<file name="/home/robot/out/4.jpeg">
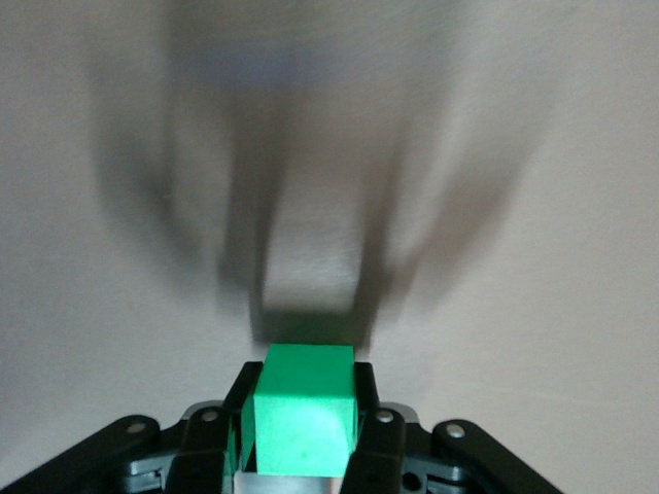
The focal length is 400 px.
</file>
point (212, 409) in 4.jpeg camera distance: 12.0 centimeters
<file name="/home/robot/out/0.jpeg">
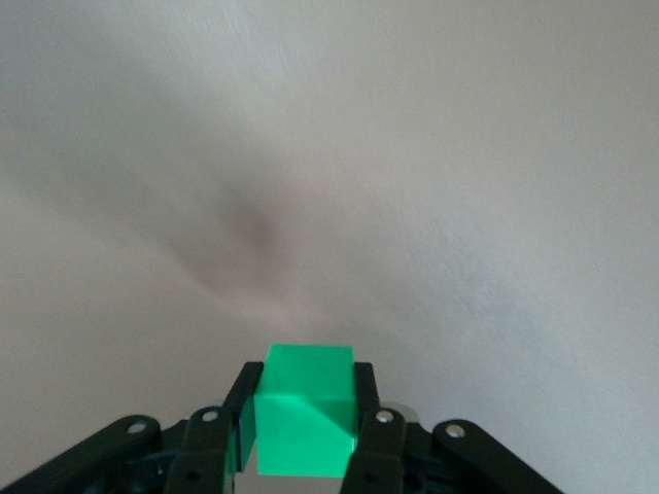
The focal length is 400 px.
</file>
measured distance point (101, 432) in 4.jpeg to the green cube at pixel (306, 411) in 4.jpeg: 5.8 centimeters
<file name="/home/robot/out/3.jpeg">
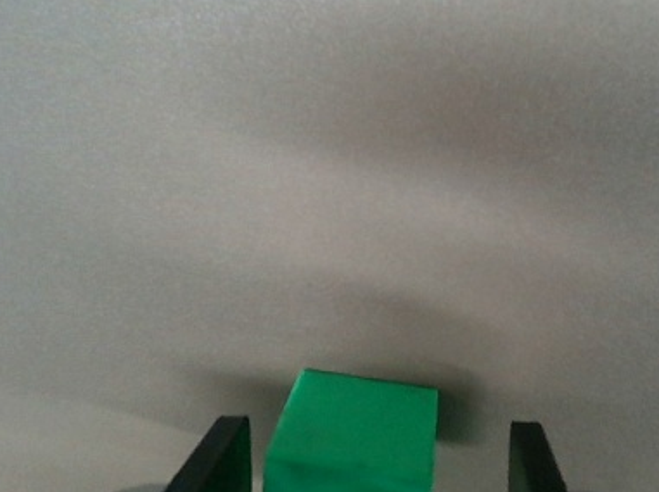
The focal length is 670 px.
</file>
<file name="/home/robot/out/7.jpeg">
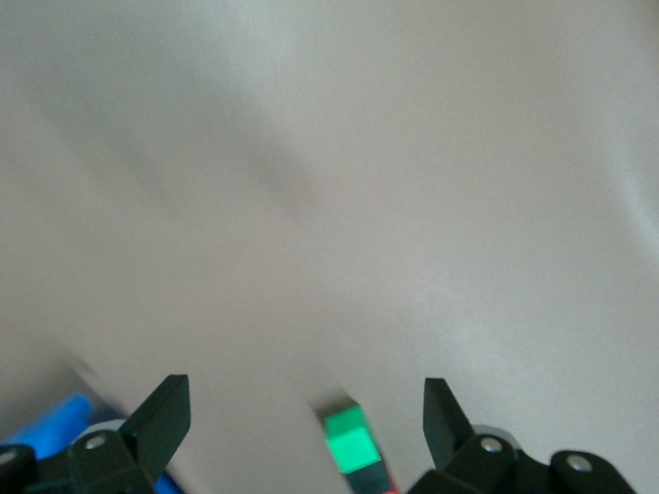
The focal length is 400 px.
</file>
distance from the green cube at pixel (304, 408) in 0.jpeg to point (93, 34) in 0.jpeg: 18.4 centimeters
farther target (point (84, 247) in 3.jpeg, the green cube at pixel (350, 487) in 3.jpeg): point (84, 247) in 3.jpeg
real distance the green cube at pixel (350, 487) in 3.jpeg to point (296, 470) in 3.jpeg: 1.1 centimeters
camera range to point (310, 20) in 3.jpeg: 13.2 centimeters
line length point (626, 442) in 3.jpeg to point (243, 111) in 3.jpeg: 11.3 centimeters
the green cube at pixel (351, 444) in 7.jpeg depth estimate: 33.7 centimeters
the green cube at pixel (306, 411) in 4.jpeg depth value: 12.8 centimeters
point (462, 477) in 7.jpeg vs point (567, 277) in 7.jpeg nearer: point (462, 477) in 7.jpeg
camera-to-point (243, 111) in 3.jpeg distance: 14.1 centimeters
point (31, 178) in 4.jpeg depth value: 14.1 centimeters
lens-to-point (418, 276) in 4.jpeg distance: 15.0 centimeters
